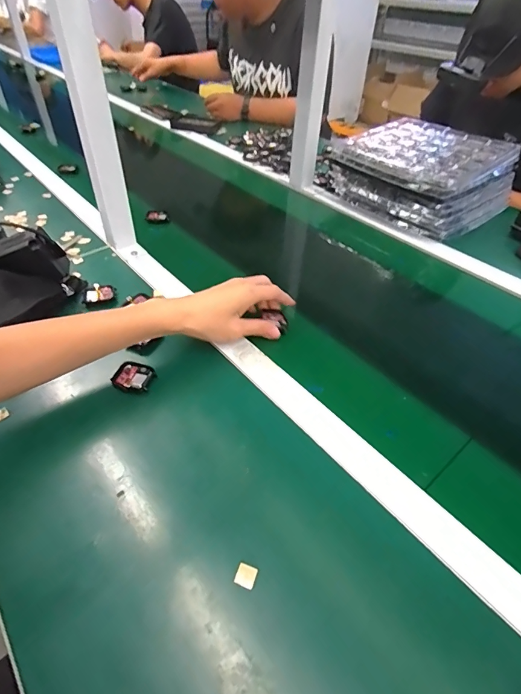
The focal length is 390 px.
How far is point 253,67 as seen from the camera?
127.1cm

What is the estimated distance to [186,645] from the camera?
297 mm

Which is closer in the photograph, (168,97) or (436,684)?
(436,684)

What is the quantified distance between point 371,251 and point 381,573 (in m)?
0.675

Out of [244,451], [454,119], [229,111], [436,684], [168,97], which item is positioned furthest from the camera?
[168,97]

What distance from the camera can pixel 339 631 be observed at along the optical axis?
12.06 inches

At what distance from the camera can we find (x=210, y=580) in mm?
324

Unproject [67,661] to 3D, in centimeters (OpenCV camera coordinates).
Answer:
(-13.8, 22.5, 28.6)

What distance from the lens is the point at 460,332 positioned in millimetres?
837

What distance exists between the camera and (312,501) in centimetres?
37.2

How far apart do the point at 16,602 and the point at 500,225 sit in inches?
37.13

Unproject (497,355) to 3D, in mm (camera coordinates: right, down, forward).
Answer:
(483, 15, 811)

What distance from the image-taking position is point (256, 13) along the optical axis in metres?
1.140

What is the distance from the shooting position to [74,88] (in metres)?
0.500

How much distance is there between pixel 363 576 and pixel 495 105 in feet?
3.712

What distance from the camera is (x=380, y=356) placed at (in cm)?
95.9

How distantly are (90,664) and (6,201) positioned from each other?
86.8cm

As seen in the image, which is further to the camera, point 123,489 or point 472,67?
point 472,67

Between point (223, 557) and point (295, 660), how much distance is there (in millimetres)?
87

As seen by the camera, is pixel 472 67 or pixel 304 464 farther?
pixel 472 67

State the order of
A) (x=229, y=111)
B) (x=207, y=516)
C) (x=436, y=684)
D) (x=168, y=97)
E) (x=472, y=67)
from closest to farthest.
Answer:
(x=436, y=684) < (x=207, y=516) < (x=472, y=67) < (x=229, y=111) < (x=168, y=97)

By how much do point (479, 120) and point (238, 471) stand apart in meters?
1.110

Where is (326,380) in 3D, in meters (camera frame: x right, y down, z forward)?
(0.176, 0.087, 1.050)
